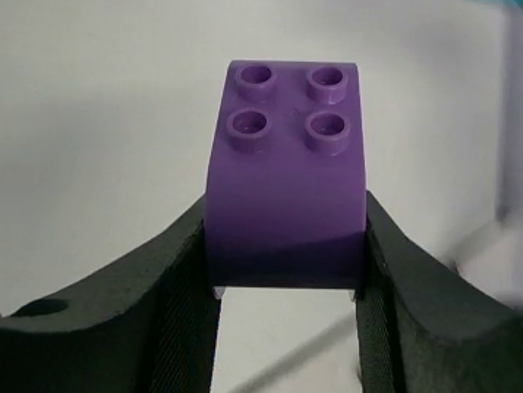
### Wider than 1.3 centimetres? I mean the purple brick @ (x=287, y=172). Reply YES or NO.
YES

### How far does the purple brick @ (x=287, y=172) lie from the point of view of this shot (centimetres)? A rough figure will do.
about 12 centimetres

